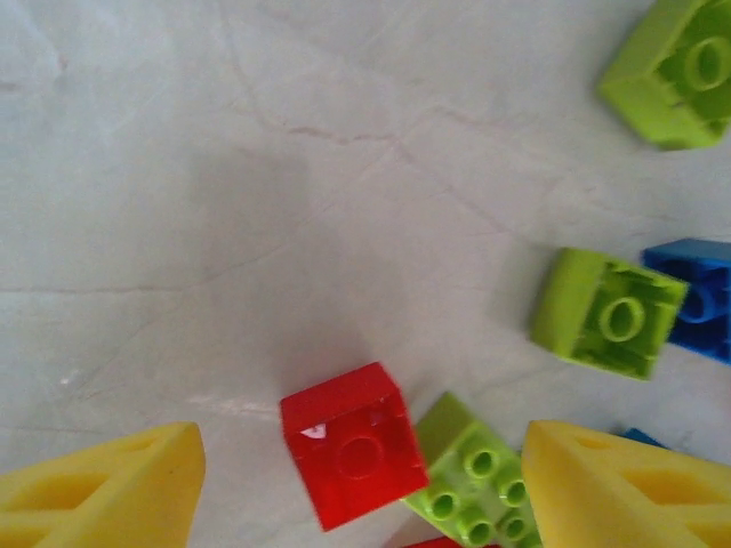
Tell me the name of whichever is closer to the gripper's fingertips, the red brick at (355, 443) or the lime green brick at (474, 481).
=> The red brick.
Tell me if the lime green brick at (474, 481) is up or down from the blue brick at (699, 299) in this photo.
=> Down.
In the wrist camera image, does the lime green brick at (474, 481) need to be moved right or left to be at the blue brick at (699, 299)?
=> Right.
